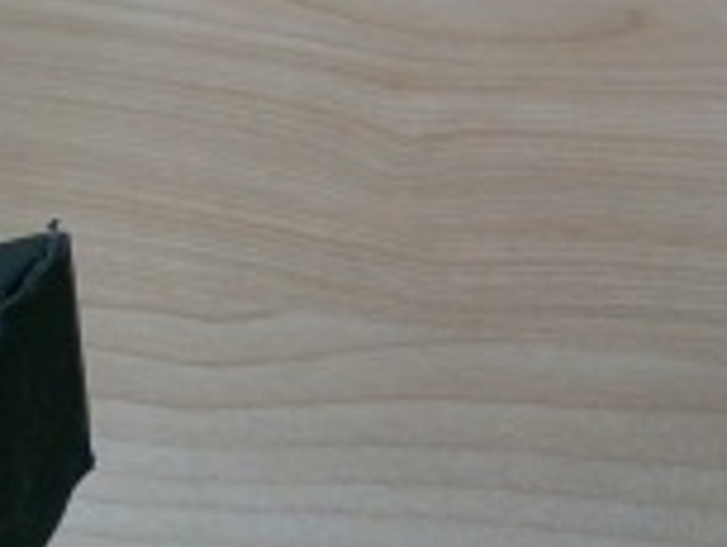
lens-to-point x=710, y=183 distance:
20.7 centimeters.
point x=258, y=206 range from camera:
21.3 centimeters.
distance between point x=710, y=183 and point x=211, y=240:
10.2 centimeters.
